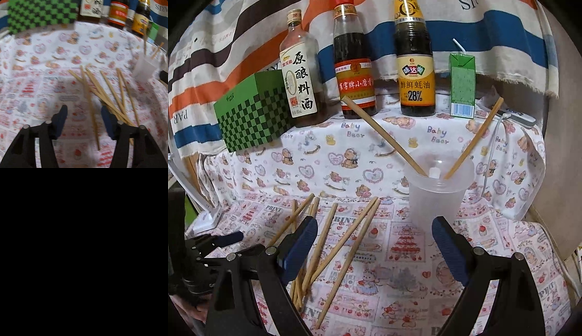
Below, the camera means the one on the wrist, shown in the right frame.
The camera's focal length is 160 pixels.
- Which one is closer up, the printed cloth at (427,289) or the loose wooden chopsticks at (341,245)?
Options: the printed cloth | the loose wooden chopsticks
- the printed cloth
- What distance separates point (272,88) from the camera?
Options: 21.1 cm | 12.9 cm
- 21.1 cm
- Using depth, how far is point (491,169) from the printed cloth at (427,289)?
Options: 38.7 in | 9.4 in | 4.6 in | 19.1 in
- 9.4 in
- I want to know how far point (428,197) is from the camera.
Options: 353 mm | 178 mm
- 178 mm
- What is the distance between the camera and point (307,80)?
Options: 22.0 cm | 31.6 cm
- 22.0 cm
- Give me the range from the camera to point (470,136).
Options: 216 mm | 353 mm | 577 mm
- 216 mm
